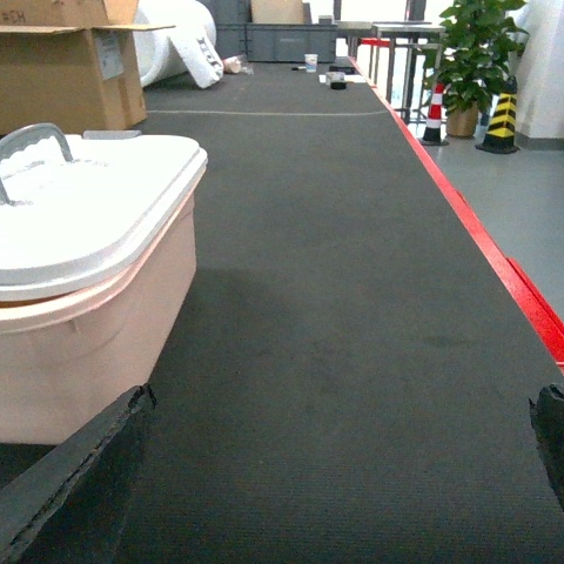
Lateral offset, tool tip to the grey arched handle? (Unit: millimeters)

236mm to the left

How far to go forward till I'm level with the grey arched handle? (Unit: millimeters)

about 318mm

